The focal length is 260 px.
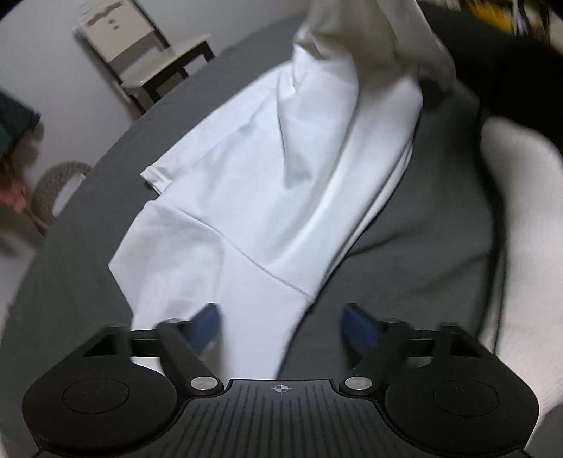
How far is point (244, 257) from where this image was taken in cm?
19.4

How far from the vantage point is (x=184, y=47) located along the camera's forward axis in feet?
2.96

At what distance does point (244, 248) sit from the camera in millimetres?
196

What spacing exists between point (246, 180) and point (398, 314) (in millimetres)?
162

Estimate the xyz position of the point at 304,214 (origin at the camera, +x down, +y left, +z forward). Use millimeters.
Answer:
(-28, -16, 199)

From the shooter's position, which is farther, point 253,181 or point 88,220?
point 88,220

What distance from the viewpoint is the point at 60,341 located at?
0.25 metres

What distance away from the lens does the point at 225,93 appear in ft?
1.14

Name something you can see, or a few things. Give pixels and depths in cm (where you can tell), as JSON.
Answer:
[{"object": "white garment", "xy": [266, 198]}, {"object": "dark grey bed sheet", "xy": [88, 246], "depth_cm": 30.4}]

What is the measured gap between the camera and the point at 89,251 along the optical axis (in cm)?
29.9

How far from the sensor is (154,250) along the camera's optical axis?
21.8cm

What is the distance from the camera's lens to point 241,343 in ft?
0.56

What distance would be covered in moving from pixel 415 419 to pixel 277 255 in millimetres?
150

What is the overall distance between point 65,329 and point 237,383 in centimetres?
33.5

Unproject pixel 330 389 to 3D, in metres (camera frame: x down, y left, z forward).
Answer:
(0.035, -0.012, 0.062)

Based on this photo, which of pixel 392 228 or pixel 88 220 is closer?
pixel 392 228

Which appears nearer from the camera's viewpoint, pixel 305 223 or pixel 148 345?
pixel 148 345

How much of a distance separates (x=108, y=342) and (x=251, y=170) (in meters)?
0.19
